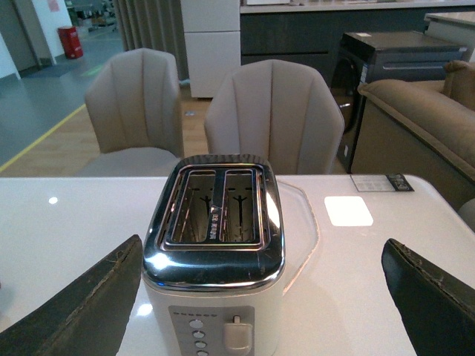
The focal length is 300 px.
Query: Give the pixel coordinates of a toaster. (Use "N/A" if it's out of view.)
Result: (216, 245)
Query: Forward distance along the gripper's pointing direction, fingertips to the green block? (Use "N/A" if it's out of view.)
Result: N/A
